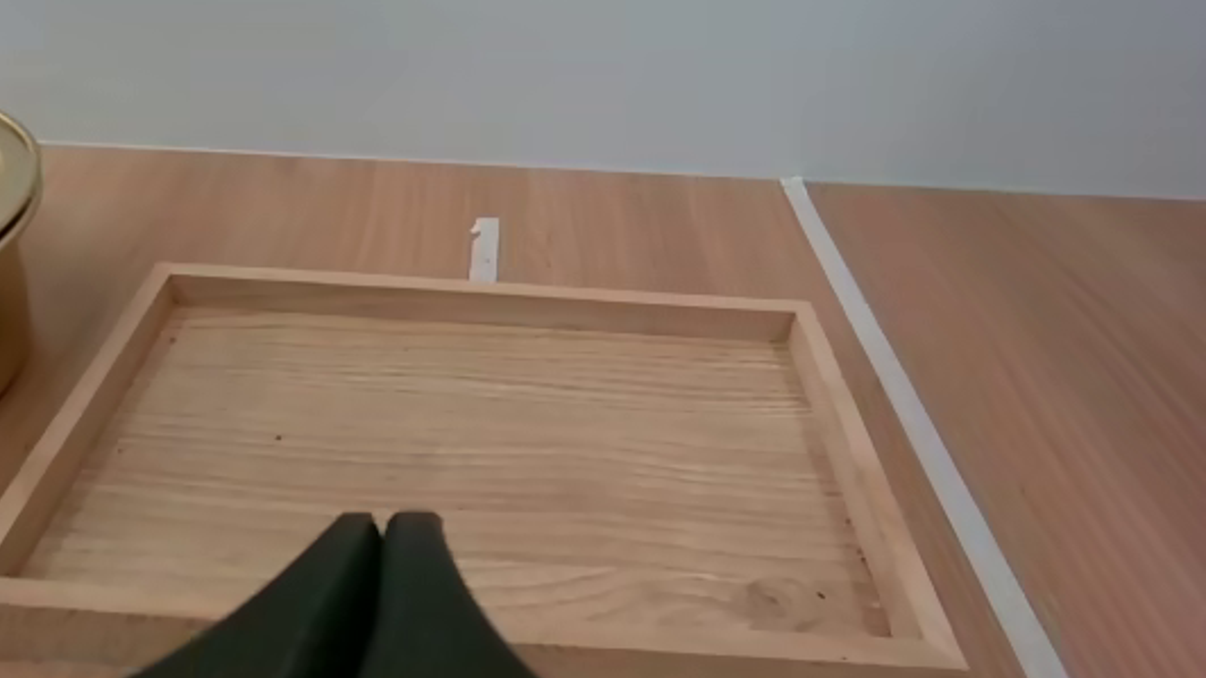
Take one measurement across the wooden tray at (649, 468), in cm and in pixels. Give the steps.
True size ≈ 25.9 cm
Edge pixels: (27, 461), (900, 515)
Size in the image = √((900 - 27)² + (515 - 461)²) = 875 px
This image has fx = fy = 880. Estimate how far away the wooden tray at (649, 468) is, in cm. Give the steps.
Distance from the camera = focal length · true size / size in the image = 880 · 25.9 / 875 = 26.0 cm
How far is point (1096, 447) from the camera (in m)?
0.315
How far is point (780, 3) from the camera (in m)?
0.423
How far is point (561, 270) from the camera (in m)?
0.397
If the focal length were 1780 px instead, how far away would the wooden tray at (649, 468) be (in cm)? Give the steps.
Distance from the camera = focal length · true size / size in the image = 1780 · 25.9 / 875 = 52.7 cm
